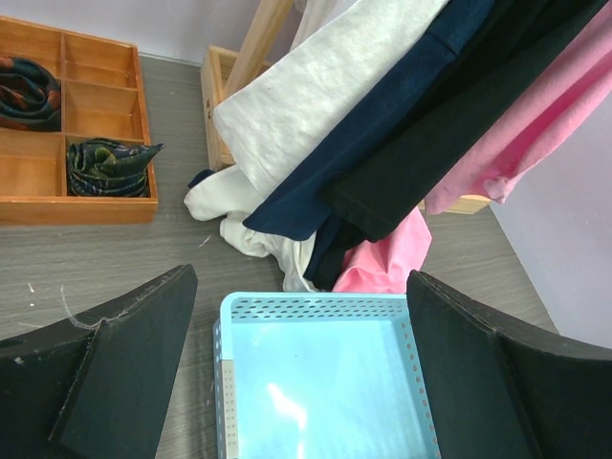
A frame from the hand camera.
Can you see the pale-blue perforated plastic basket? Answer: Yes
